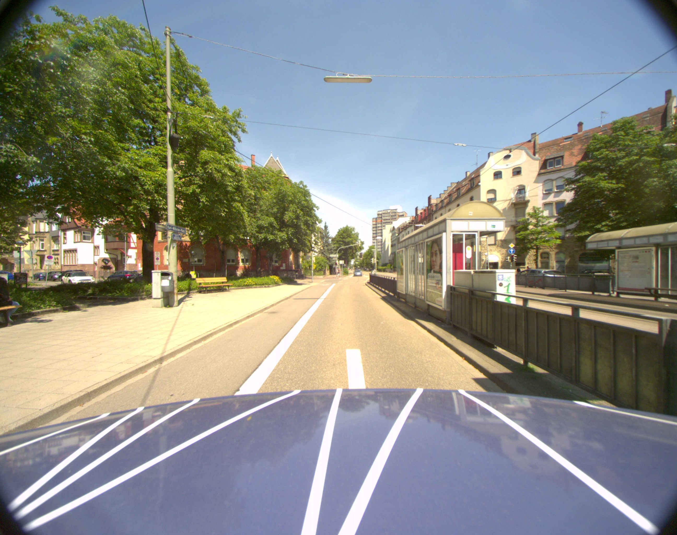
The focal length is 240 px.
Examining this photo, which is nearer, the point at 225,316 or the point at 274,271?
the point at 225,316

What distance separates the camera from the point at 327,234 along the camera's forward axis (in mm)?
57637

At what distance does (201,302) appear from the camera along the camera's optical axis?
1097 centimetres

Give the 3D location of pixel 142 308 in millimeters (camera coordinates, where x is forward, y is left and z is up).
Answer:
(8878, 7375, -1448)

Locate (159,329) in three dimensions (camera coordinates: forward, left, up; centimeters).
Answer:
(626, 476, -156)

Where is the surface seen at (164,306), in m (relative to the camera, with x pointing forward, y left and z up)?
(8.57, 6.33, -1.30)

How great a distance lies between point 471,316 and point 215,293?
1371cm

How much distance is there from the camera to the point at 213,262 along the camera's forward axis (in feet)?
109

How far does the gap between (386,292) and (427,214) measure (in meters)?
57.4

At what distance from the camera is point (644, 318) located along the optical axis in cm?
749

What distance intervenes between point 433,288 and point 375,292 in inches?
349

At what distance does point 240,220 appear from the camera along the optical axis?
16.7 m

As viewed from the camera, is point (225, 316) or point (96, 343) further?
point (225, 316)

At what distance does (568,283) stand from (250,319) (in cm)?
1628

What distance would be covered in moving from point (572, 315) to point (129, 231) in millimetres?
19330

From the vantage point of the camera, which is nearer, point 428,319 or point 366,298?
point 428,319

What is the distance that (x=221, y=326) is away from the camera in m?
6.66

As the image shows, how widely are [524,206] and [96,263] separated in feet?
236

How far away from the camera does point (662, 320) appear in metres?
7.08

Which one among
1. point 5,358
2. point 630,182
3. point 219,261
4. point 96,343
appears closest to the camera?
point 5,358

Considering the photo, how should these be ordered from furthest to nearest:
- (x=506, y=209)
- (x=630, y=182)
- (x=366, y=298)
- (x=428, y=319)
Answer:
(x=506, y=209) → (x=630, y=182) → (x=366, y=298) → (x=428, y=319)

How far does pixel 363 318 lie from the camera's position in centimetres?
779

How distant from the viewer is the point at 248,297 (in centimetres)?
1318
